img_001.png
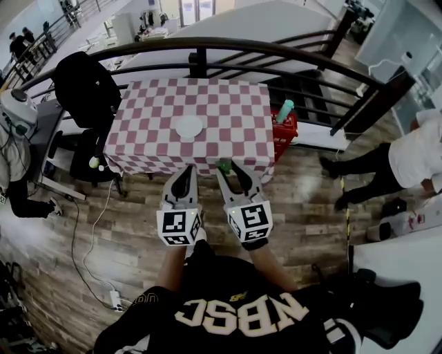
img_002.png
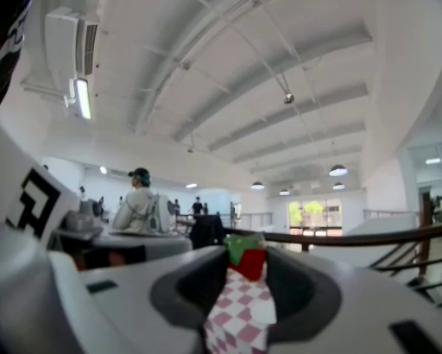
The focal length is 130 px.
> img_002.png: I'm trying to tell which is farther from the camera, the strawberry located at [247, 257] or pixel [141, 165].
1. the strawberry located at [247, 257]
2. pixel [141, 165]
2.
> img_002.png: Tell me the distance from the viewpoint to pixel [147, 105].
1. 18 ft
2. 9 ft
2.
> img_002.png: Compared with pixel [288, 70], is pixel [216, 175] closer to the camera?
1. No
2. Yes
1.
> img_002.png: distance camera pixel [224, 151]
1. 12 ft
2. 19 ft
2.
